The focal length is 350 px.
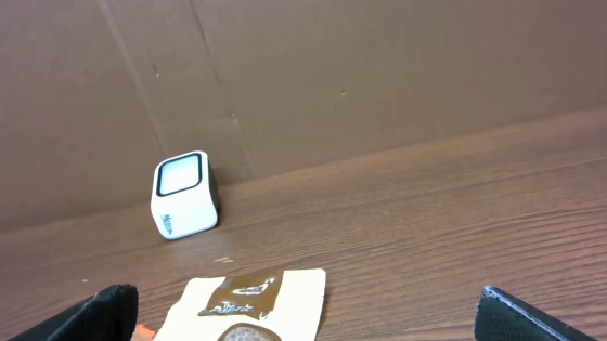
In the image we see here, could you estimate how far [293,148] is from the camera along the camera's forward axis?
25.14 inches

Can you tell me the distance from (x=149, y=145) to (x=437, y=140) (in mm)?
521

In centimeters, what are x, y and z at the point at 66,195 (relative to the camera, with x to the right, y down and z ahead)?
(-48.0, 5.1, 70.6)

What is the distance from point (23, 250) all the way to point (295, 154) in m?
0.528

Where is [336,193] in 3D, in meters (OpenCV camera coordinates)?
(0.050, 0.035, 0.533)

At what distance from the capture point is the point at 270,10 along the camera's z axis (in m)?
0.545

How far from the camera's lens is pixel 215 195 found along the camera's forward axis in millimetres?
562

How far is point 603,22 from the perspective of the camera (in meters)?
0.528

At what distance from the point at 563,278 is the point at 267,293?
0.263 meters

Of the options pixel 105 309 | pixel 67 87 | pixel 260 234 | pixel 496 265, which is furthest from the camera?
pixel 67 87

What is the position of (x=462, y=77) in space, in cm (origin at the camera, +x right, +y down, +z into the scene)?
(25.8, -15.1, 57.2)

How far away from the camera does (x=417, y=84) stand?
0.580 meters

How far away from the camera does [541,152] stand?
1.612 ft

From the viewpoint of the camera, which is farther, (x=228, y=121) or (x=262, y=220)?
(x=228, y=121)

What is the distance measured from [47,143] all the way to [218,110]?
13.51 inches

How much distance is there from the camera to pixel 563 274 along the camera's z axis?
300 millimetres

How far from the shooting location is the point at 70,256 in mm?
567

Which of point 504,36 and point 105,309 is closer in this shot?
point 105,309

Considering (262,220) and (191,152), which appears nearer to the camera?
(262,220)

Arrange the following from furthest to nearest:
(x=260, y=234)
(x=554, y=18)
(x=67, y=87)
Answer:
(x=67, y=87)
(x=554, y=18)
(x=260, y=234)

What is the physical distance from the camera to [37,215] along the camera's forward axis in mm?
732

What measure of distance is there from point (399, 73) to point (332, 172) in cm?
19.7

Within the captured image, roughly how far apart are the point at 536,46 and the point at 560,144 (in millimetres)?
165
